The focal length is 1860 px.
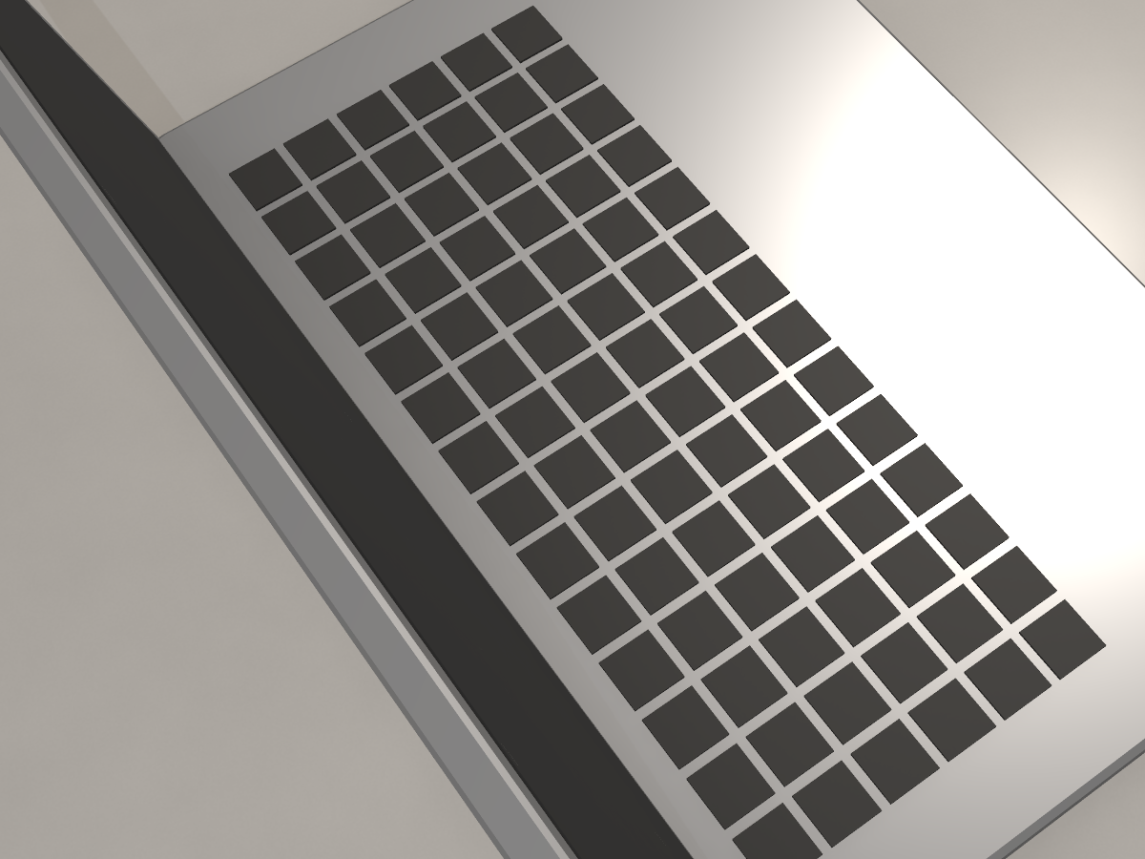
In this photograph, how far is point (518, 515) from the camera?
19.84 inches

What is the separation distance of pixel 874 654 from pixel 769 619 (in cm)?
2.9

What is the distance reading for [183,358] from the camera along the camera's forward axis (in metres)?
0.316

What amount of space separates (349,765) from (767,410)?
15.0 centimetres

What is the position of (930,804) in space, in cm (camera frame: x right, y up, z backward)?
(9.0, -9.4, -46.8)

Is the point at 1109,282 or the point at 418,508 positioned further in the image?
the point at 1109,282

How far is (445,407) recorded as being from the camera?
0.520m

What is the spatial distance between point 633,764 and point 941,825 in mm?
79

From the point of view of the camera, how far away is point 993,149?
0.561 m

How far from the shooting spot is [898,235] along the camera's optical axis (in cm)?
54.7

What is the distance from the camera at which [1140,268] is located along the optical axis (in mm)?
555

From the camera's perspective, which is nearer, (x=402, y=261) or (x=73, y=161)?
(x=73, y=161)

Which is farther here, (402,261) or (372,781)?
(402,261)

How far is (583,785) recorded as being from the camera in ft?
1.165

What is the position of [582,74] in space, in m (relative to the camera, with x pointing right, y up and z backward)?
(0.003, 0.109, -0.573)

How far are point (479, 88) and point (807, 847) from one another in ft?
0.825

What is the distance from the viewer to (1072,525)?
503mm

